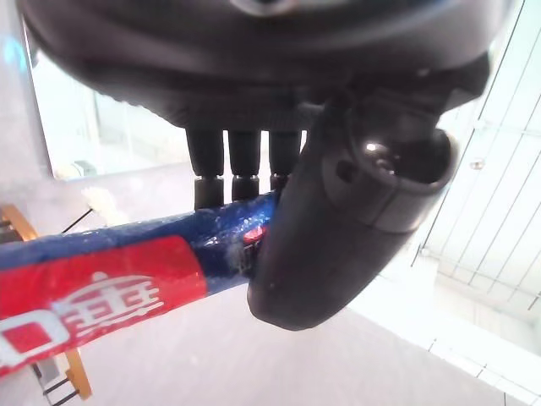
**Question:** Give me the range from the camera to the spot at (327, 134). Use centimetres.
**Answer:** 5.0 cm

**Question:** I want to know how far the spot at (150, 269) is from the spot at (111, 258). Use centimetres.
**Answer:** 1.0 cm

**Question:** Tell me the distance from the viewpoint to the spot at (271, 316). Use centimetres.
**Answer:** 8.0 cm

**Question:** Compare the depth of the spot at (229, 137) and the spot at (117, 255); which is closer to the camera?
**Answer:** the spot at (117, 255)

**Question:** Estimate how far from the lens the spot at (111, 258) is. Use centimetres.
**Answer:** 6.9 cm

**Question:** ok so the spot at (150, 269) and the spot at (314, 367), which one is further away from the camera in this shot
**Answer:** the spot at (314, 367)

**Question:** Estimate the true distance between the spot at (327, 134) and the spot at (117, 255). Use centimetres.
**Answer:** 6.3 cm

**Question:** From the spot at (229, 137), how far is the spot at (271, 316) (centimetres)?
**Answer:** 7.9 cm

